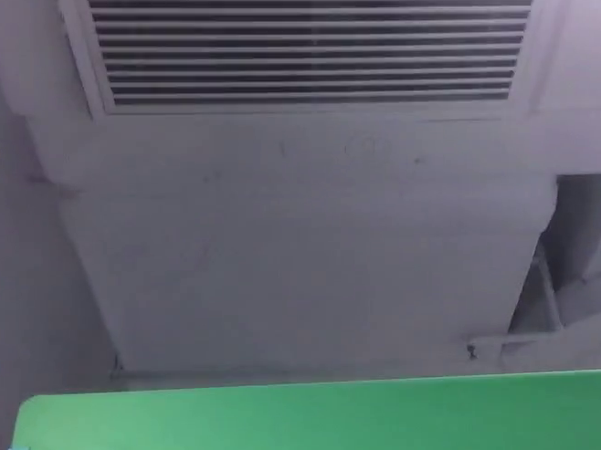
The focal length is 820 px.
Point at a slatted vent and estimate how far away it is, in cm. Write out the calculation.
Pixel: (203, 51)
Endpoints: (100, 55), (518, 53)
Span in pixels = √((518 - 100)² + (55 - 53)²) = 418 px
Real span ≈ 47.9 cm
Distance = focal length · real span / span in pixels = 820 · 47.9 / 418 = 94.0 cm
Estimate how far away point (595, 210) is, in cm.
125.2
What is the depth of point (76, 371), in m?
1.307
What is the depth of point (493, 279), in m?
1.292
